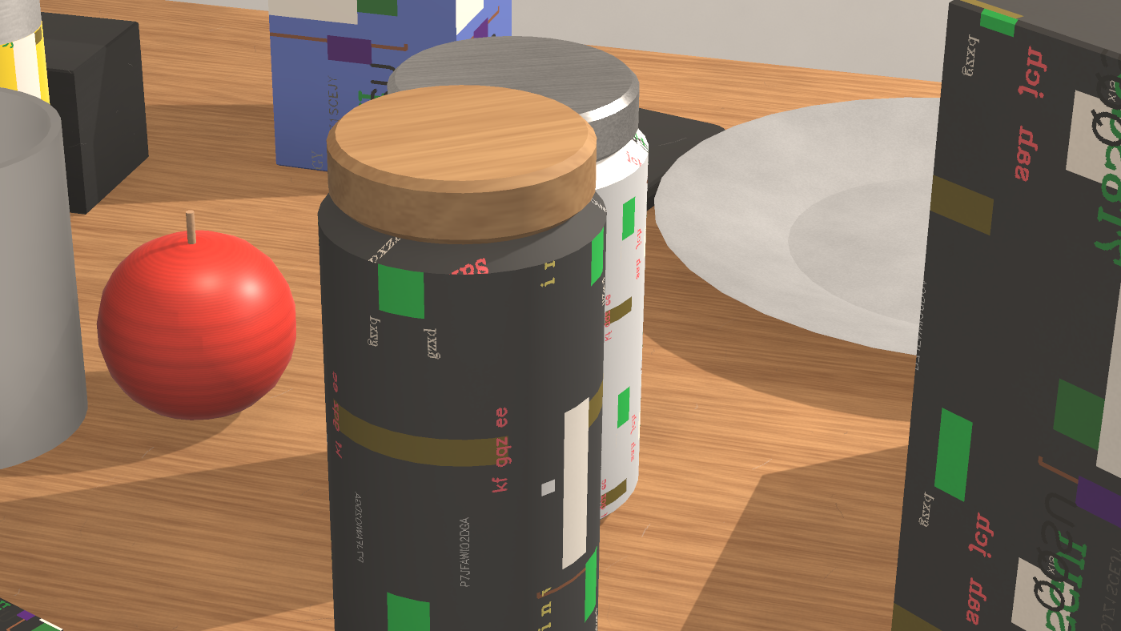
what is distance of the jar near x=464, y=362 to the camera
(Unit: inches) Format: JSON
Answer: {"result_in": 19.7}
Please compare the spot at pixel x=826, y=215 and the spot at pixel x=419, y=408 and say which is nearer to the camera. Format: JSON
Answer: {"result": "spot at pixel x=419, y=408"}
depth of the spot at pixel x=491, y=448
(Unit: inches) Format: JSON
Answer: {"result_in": 20.1}
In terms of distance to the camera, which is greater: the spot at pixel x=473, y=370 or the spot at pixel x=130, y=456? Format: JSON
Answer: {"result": "spot at pixel x=130, y=456"}
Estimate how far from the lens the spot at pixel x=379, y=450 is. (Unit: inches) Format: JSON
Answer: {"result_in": 20.4}
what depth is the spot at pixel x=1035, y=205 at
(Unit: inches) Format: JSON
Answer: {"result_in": 16.3}
